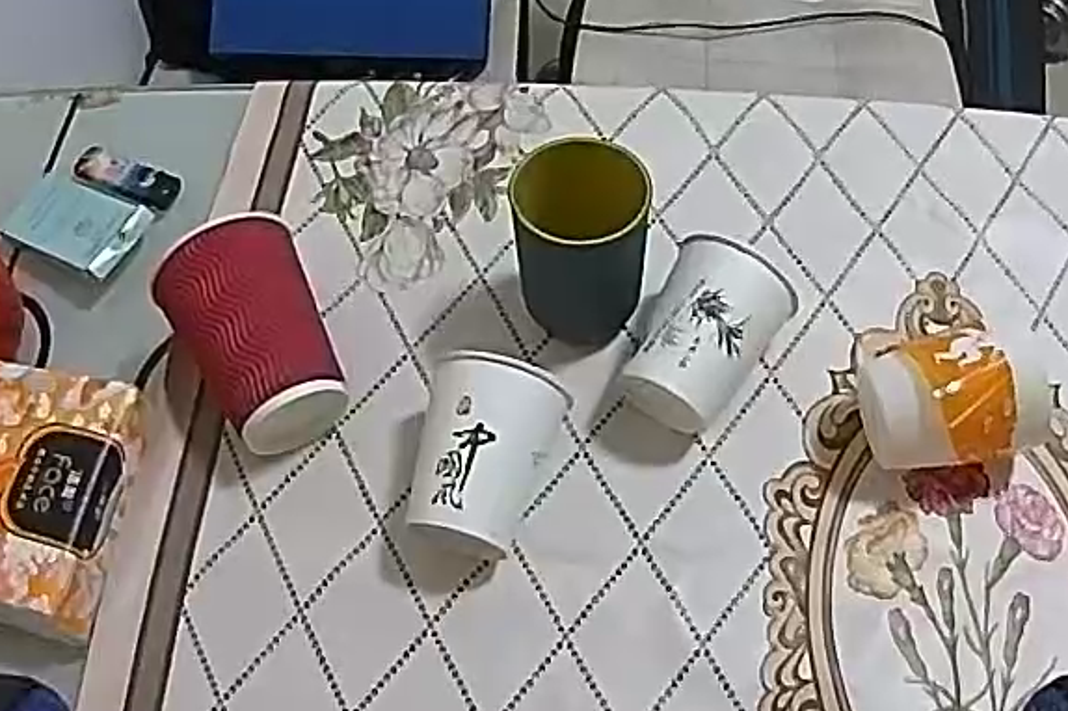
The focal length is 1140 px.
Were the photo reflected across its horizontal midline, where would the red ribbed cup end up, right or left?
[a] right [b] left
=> b
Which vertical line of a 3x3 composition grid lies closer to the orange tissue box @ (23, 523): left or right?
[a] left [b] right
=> a
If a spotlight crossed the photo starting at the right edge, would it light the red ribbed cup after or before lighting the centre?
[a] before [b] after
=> b
